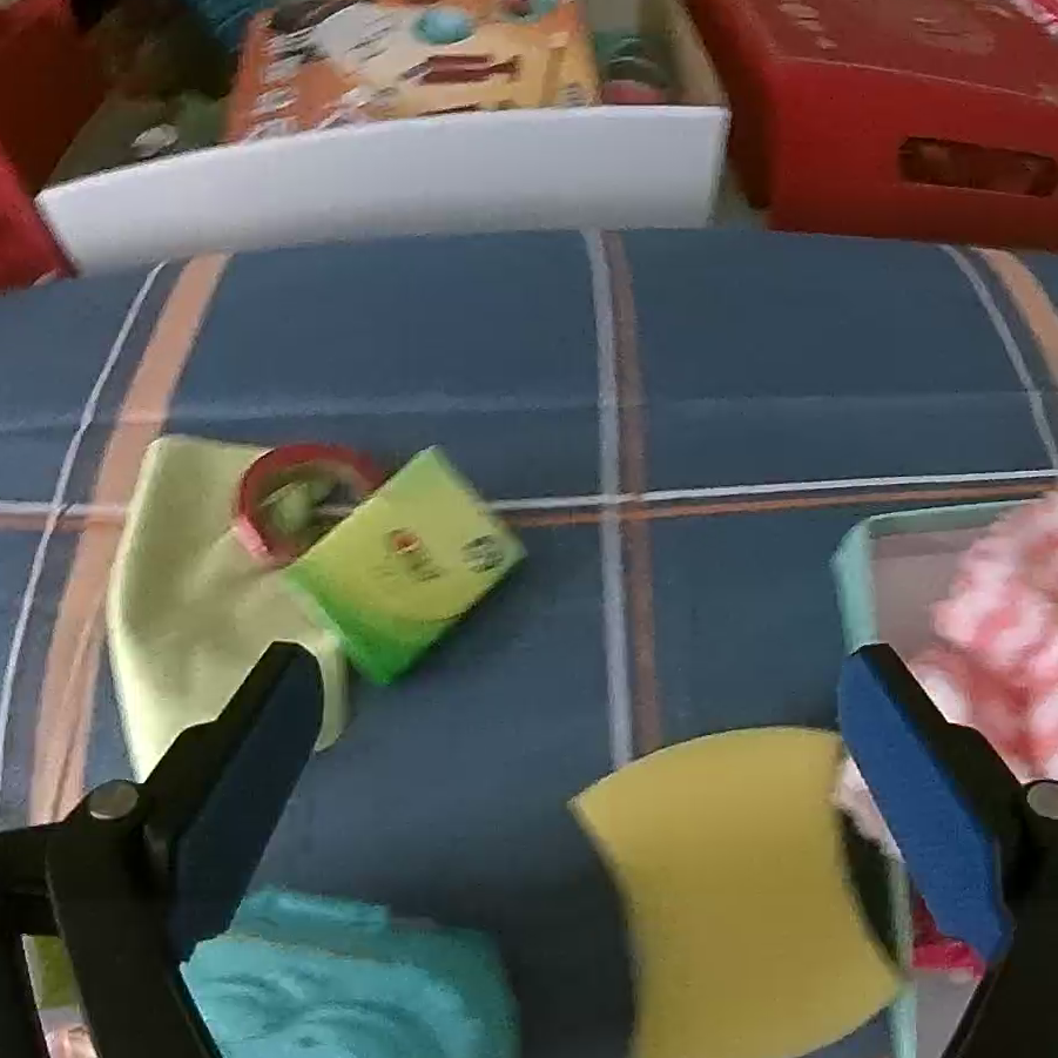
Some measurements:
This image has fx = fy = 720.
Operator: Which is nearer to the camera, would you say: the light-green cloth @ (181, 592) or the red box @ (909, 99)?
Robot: The light-green cloth
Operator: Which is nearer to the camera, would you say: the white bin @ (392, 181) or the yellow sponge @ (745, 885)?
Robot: The yellow sponge
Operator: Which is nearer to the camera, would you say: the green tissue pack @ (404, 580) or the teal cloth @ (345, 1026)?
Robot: The teal cloth
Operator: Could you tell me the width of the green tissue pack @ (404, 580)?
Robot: 6.2 centimetres
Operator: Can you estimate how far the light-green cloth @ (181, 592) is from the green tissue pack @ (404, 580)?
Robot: 8.9 centimetres
